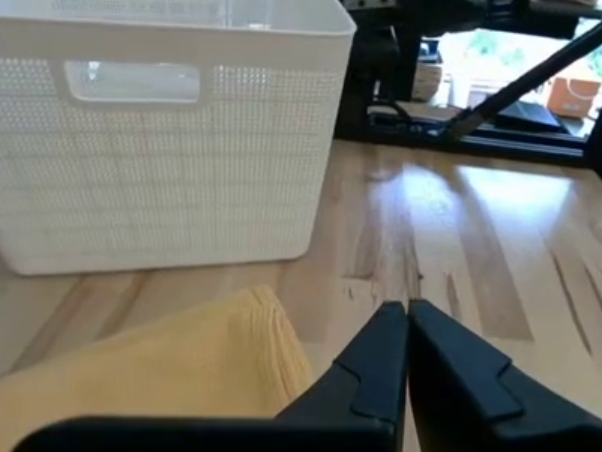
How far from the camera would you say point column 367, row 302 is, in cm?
41.6 centimeters

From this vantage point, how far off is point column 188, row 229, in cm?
42.6 centimeters

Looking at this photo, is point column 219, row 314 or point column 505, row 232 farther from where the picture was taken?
Point column 505, row 232

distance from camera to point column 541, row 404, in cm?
5.8 centimeters

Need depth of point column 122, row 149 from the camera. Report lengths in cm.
36.8 centimeters

